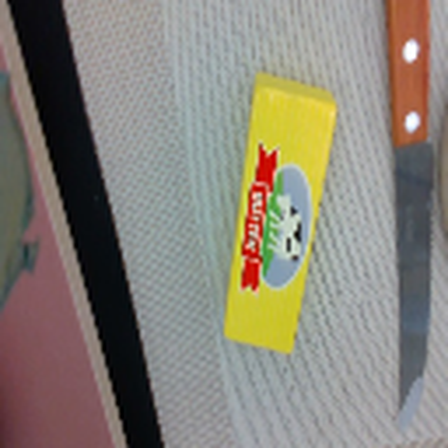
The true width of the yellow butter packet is 3.8 cm.
